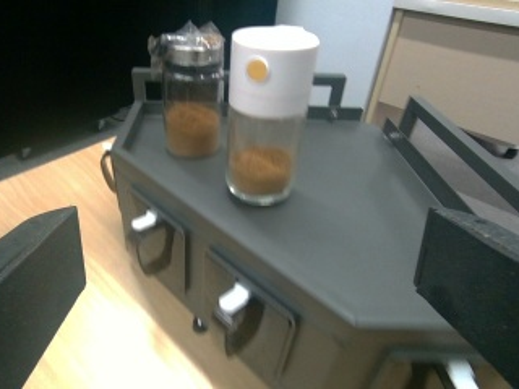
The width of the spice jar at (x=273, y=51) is 2.3 in.
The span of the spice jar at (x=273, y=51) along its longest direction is 5.6 in.
